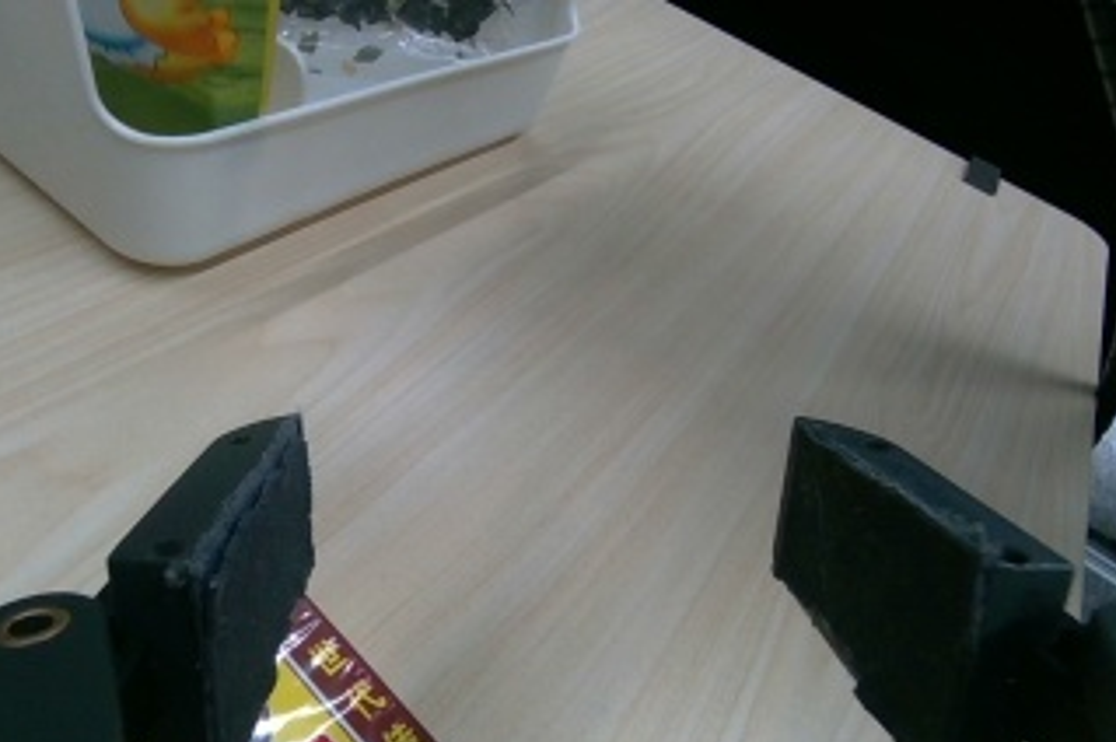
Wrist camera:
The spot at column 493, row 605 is 0 cm above the work surface.
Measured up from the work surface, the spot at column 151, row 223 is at 2 cm.
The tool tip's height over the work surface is 8 cm.
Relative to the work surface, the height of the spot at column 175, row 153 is 5 cm.
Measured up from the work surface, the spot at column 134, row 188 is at 3 cm.
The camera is 17 cm above the work surface.
